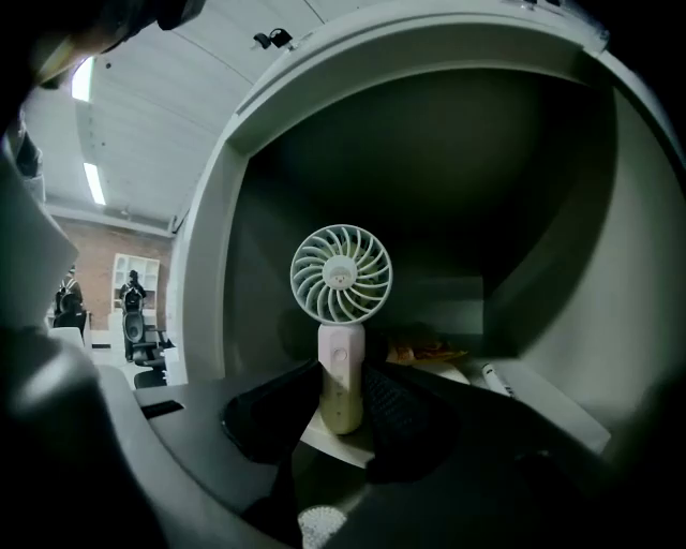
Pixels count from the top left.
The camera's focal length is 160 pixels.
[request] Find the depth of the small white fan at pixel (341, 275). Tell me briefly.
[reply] 0.098m, roughly.
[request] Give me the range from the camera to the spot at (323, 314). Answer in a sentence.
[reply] It's roughly 0.098m from the lens.
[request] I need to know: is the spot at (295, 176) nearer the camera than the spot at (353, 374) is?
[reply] Nope.
